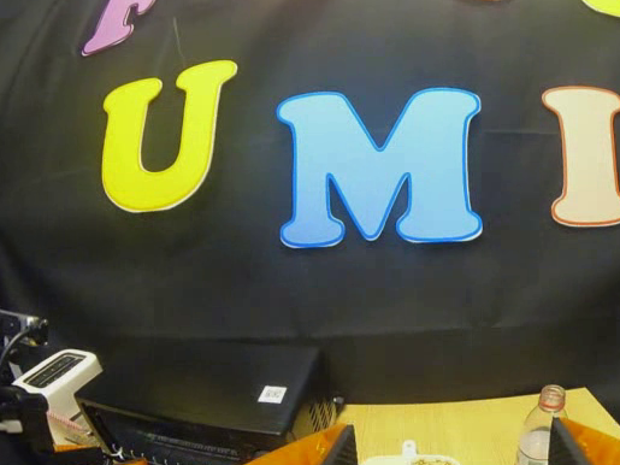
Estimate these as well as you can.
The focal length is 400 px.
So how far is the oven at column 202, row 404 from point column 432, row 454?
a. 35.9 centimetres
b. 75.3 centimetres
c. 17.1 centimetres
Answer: a.
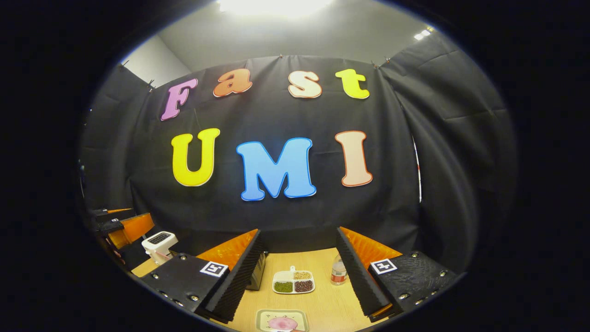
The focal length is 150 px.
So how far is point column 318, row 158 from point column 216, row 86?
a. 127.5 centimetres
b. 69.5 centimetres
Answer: b.
